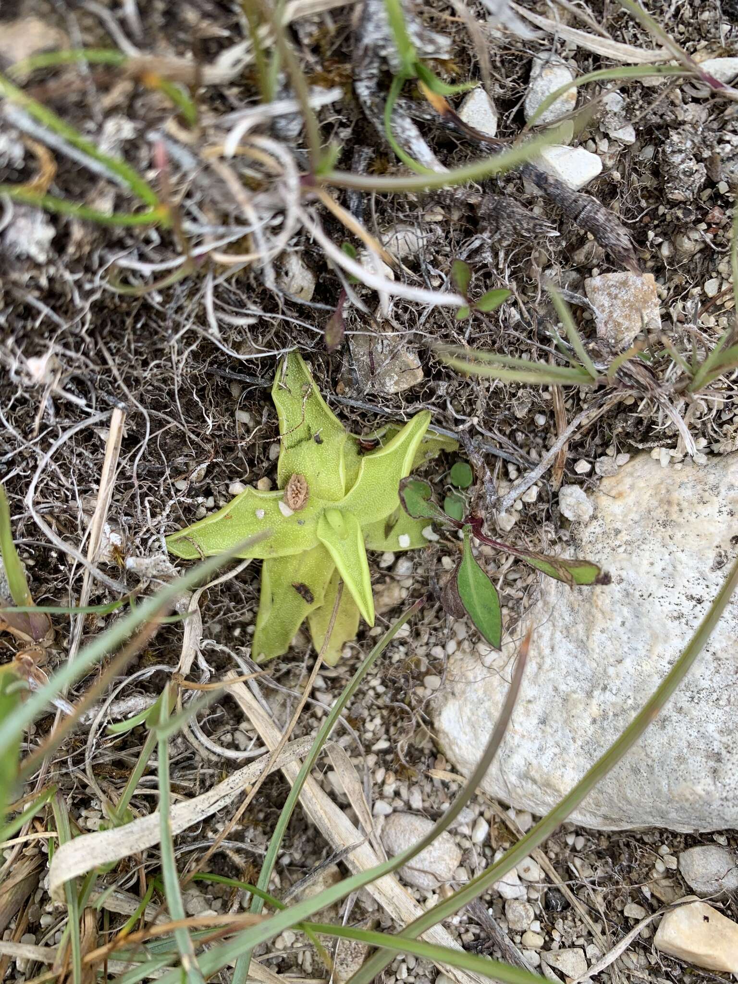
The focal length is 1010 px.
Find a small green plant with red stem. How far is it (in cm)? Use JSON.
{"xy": [473, 575], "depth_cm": 20.4}
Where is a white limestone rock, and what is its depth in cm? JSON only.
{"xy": [428, 858], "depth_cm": 21.1}
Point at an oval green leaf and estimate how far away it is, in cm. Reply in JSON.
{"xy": [479, 596], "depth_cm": 20.3}
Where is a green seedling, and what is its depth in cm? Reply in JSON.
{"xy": [320, 518], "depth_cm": 20.7}
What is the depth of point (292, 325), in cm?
19.9
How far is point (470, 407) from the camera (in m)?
0.210
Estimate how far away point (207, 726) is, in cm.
21.5
